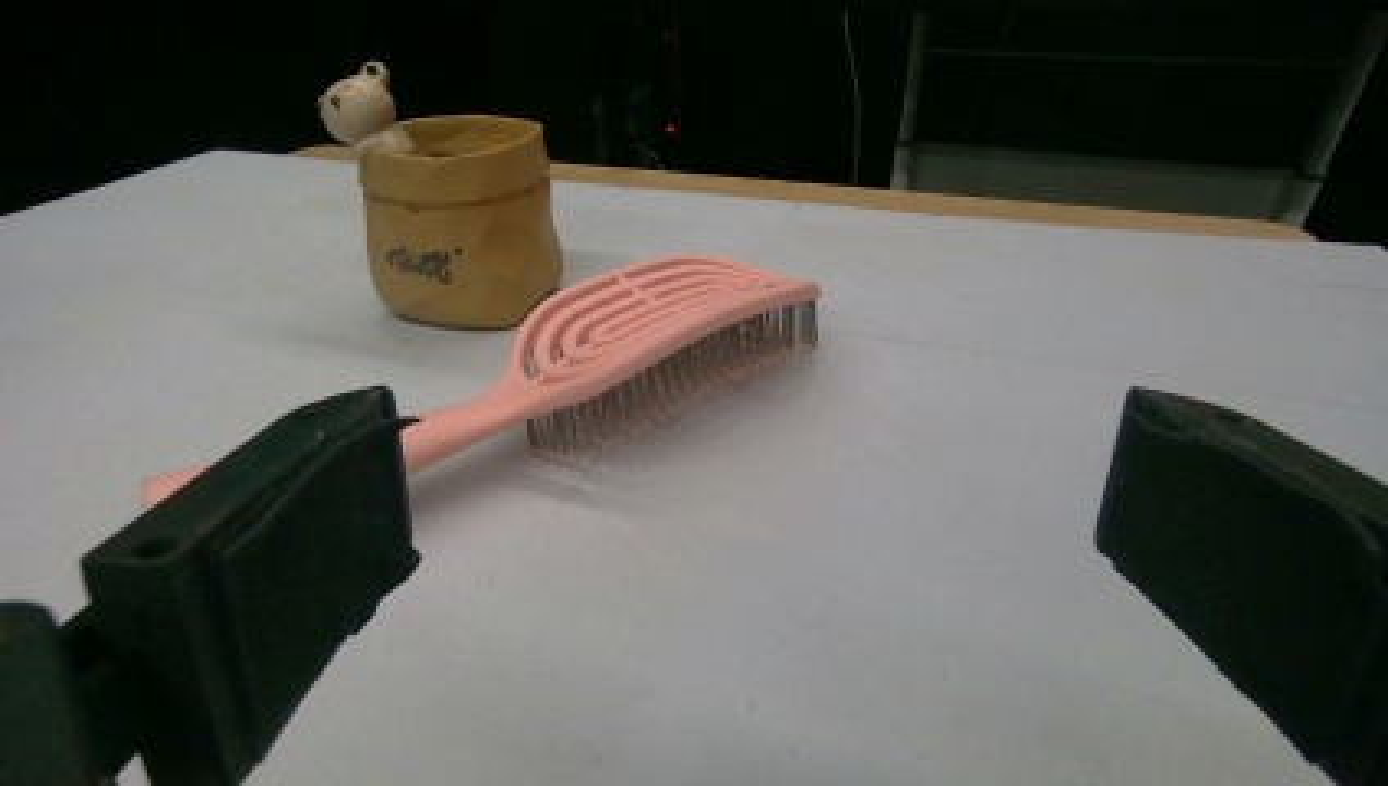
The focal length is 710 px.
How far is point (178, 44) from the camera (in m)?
1.151
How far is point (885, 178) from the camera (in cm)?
168.3
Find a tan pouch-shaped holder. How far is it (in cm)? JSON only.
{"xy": [459, 217], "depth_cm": 28.0}
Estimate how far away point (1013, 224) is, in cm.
38.2
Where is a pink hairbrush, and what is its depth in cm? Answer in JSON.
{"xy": [630, 352], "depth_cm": 22.0}
